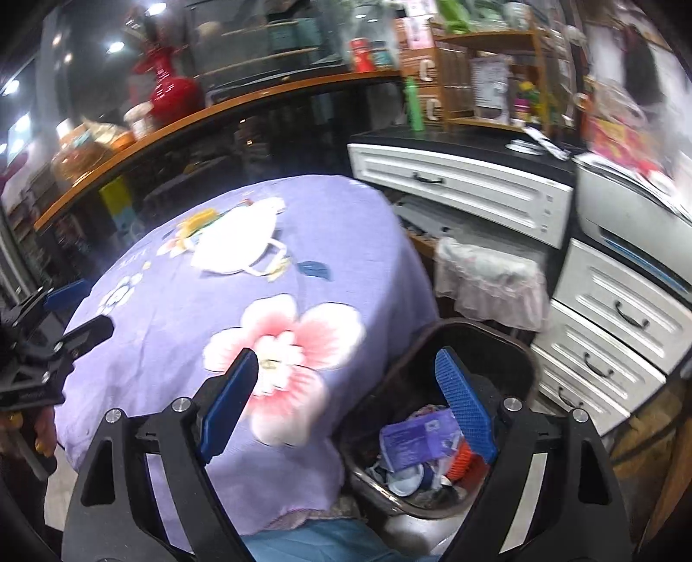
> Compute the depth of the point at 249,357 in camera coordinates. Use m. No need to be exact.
Close to 0.10m.
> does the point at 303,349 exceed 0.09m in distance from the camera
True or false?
true
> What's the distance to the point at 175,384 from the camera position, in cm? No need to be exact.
Close to 21cm.
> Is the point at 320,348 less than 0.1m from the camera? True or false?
false
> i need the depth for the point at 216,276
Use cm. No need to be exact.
35cm, roughly.
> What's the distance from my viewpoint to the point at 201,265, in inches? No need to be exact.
About 13in from the camera.
